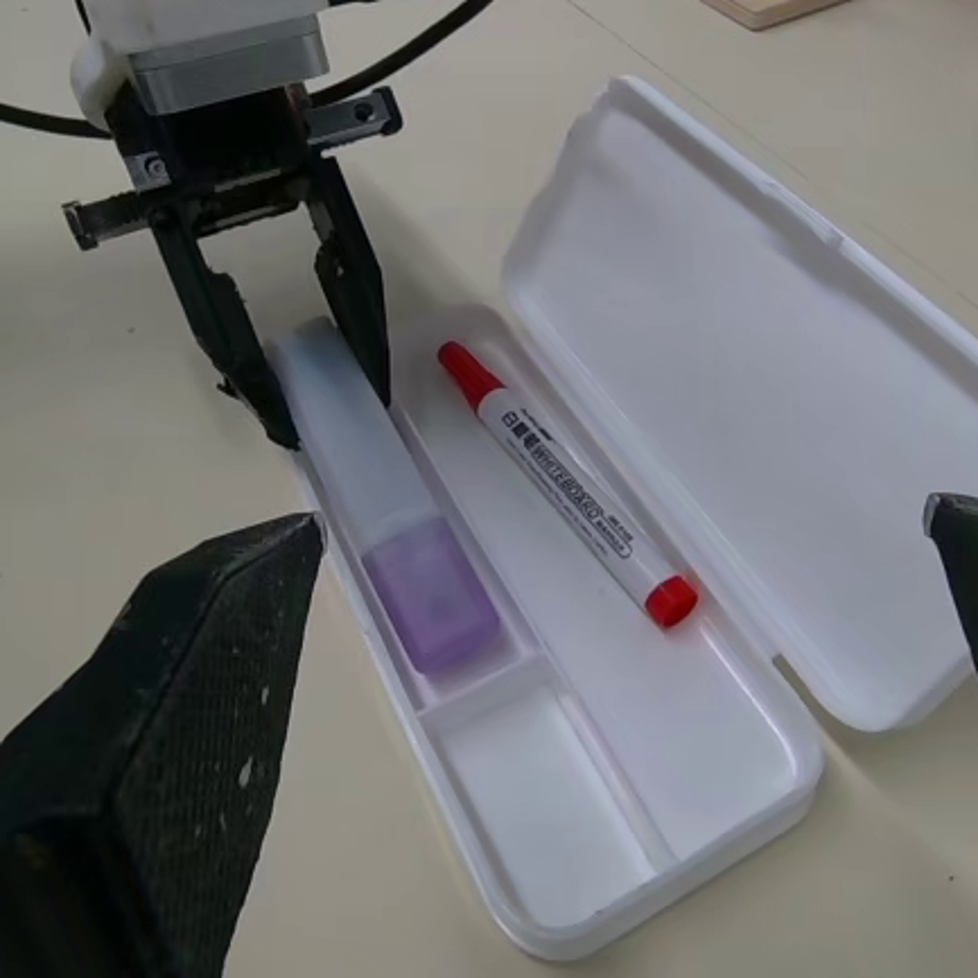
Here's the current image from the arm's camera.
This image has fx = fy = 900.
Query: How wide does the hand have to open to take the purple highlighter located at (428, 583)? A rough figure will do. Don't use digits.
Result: twenty-nine millimetres
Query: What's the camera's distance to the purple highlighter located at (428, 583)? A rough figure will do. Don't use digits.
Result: two hundred forty-six millimetres
